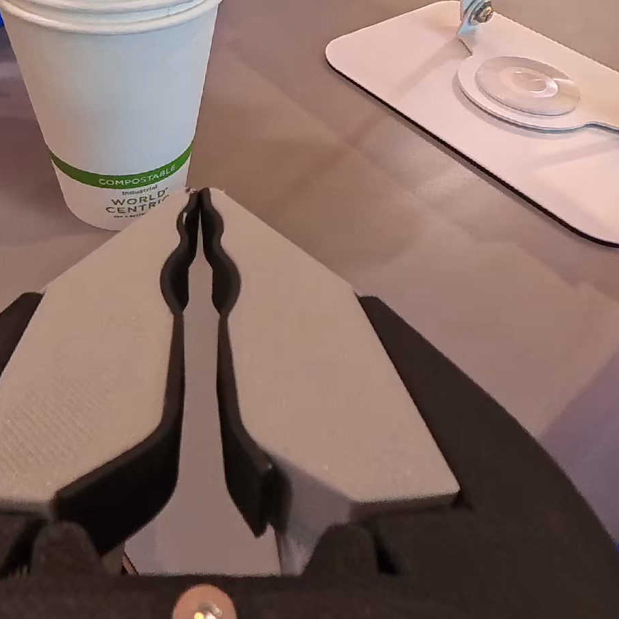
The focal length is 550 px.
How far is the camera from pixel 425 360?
0.090 m

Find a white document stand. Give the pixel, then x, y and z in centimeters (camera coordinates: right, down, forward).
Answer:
[538, 129], at (13.0, -11.2, 35.1)

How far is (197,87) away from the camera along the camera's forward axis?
0.666 feet

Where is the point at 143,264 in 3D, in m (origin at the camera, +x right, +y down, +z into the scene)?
(-0.032, -0.009, 0.098)

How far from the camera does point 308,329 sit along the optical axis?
0.091m

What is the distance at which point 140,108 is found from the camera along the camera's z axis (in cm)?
18.9

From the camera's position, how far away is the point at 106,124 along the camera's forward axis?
19.0cm

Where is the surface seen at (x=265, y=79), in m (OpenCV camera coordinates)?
(-0.032, -0.153, 0.342)

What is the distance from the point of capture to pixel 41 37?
0.158m

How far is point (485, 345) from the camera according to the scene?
254 mm

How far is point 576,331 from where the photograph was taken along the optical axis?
0.269 metres
